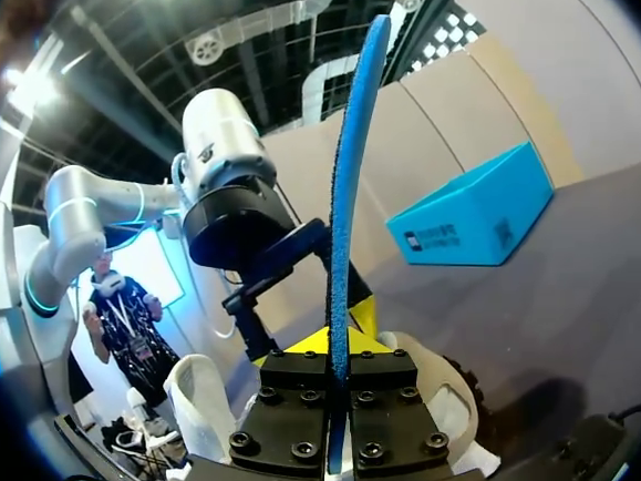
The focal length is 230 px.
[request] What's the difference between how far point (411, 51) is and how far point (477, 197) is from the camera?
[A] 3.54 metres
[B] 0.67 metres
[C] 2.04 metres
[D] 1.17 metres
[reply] [A]
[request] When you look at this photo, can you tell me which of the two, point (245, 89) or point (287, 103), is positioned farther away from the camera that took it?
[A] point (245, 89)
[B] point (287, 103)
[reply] [B]
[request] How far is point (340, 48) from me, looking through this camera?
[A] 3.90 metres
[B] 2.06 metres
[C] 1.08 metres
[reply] [A]
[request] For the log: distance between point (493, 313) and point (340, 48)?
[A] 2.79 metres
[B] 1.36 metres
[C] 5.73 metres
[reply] [C]
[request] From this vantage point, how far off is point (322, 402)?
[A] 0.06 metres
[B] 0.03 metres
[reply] [A]
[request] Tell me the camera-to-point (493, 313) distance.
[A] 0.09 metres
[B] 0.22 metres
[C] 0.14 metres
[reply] [B]
